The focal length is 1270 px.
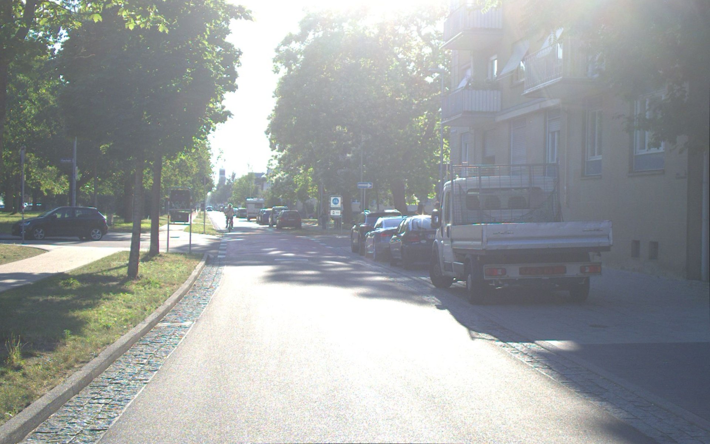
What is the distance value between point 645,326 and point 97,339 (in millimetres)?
7731

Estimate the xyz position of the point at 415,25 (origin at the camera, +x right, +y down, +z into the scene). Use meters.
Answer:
(3.55, -10.80, 71.76)

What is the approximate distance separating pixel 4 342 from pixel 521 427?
19.0 ft

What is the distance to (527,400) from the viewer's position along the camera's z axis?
10324 mm

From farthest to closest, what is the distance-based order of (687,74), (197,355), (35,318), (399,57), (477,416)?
(399,57) → (687,74) → (35,318) → (197,355) → (477,416)

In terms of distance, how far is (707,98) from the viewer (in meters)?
22.5

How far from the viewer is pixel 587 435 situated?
8595 millimetres

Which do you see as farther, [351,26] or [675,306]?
[351,26]

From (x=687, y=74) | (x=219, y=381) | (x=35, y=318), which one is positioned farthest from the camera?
(x=687, y=74)

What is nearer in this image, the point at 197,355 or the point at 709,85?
the point at 197,355

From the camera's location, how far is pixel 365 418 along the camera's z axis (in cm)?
900

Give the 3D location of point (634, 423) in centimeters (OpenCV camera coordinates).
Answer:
(208, 150, 932)

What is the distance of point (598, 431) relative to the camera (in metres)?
8.83

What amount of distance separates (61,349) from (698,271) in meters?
17.4

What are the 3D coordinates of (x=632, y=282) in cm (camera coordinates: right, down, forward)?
(575, 133, 2600)

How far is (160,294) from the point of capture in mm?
19968

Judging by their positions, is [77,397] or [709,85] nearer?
[77,397]

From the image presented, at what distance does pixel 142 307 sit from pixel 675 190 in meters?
14.0

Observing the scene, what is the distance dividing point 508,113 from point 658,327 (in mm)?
26513

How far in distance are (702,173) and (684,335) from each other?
11237 millimetres

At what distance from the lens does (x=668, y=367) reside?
1276cm

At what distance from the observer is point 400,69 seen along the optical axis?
237 feet

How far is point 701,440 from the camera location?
28.9ft
